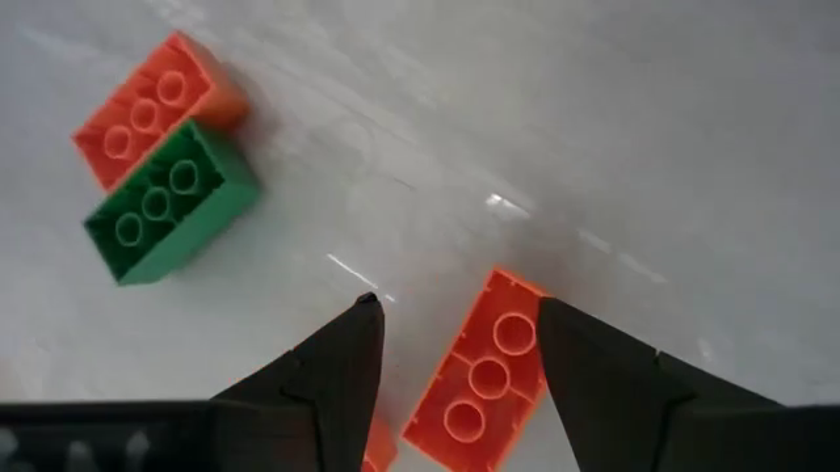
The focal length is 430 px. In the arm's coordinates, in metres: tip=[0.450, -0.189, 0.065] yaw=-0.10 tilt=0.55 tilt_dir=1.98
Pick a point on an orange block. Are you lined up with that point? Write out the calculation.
Orange block: pixel (482, 375)
Going straight down, the gripper lands at: (477, 310)
Offset right in the image ≈ 0.001 m
Offset up in the image ≈ -0.020 m
Image right, in the arm's axes = (cos(yaw), sin(yaw)) = (cos(-0.10), sin(-0.10)) = (0.995, -0.100)
Image up, in the arm's axes = (-sin(yaw), cos(yaw)) = (0.100, 0.995)
Move = offset right * image right + offset up * image up = 0.001 * (0.995, -0.100) + (-0.020) * (0.100, 0.995) = (-0.001, -0.020) m
Goal = tip + move = (0.450, -0.189) + (-0.001, -0.020) = (0.449, -0.209) m
Distance to move = sqrt((-0.001)^2 + (-0.020)^2) = 0.02002 m
Lined up (within 0.02 m)? 0.02002 >= 0.02, so no
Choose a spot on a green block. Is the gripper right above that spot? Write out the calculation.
Green block: pixel (167, 203)
Going straight down, the gripper lands at: (477, 310)
Offset right in the image ≈ -0.122 m
Offset up in the image ≈ 0.040 m
Image right, in the arm's axes = (cos(yaw), sin(yaw)) = (cos(-0.10), sin(-0.10)) = (0.995, -0.100)
Image up, in the arm's axes = (-sin(yaw), cos(yaw)) = (0.100, 0.995)
Move = offset right * image right + offset up * image up = -0.122 * (0.995, -0.100) + 0.040 * (0.100, 0.995) = (-0.117, 0.052) m
Goal = tip + move = (0.450, -0.189) + (-0.117, 0.052) = (0.333, -0.137) m
Distance to move = sqrt((-0.117)^2 + 0.052^2) = 0.128 m
Lined up (within 0.02 m)? 0.128 >= 0.02, so no
